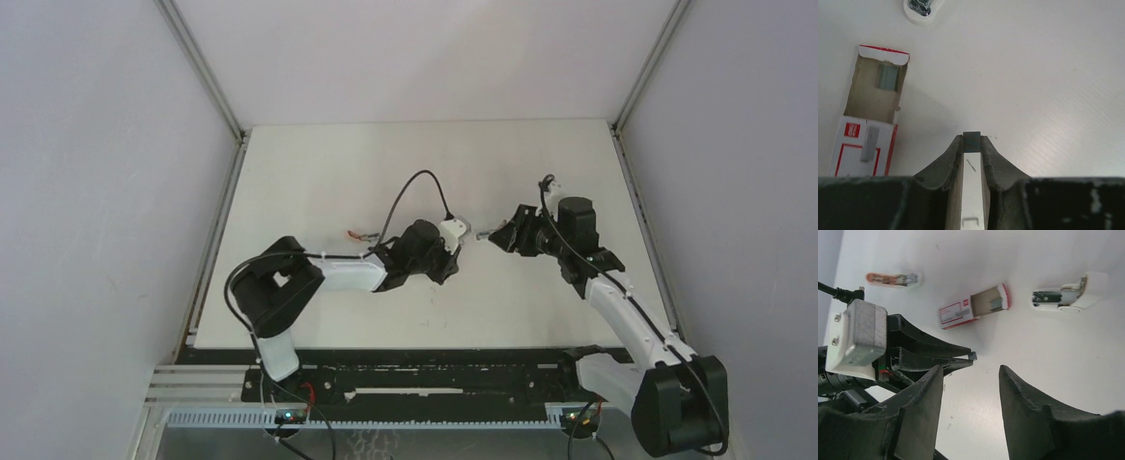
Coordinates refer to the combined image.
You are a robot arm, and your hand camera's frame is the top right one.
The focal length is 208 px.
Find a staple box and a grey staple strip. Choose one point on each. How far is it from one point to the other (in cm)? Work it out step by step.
Staple box: at (869, 143), depth ≈ 14.9 cm
Grey staple strip: at (972, 136), depth ≈ 15.2 cm
Gap in the image plane ≈ 7.5 cm
Depth gap = 15.2 − 14.9 = 0.3 cm
Total distance = √(gap in the image plane² + depth gap²) = √(7.5² + 0.3²) = 7.5 cm
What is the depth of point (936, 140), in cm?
17.2
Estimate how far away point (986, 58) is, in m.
0.182
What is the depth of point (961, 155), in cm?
11.0
